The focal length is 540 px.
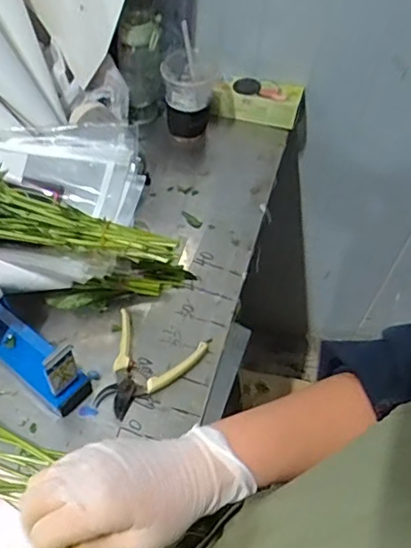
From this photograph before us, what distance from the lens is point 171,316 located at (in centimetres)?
75.6

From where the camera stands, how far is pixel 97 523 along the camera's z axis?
286 mm

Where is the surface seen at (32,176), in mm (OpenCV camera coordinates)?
(-251, -137, 785)

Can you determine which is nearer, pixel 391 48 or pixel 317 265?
pixel 391 48

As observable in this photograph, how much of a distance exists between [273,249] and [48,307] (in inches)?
21.82

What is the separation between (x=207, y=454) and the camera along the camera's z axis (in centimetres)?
33.7

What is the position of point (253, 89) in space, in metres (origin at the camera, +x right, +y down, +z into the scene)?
(0.066, -0.269, 0.883)

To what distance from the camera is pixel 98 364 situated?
28.10 inches

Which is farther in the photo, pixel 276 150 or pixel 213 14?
pixel 213 14

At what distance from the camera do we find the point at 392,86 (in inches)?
32.56

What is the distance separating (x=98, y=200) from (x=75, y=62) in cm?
26.9

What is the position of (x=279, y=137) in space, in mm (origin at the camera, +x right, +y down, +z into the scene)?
(108, -202, 895)

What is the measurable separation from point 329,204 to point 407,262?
19.4 centimetres

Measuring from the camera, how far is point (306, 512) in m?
0.27

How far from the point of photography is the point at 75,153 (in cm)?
78.2

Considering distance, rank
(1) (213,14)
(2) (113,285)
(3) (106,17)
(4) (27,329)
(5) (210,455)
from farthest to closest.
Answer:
(1) (213,14) > (3) (106,17) > (2) (113,285) > (4) (27,329) > (5) (210,455)

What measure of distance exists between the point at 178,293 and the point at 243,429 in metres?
0.42

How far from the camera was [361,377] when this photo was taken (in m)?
0.40

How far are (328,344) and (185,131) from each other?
56.4 centimetres

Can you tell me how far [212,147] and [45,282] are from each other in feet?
1.18

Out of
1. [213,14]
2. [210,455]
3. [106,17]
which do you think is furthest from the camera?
[213,14]

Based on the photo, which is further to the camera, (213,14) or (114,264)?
(213,14)

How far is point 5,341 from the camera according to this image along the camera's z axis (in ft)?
2.24
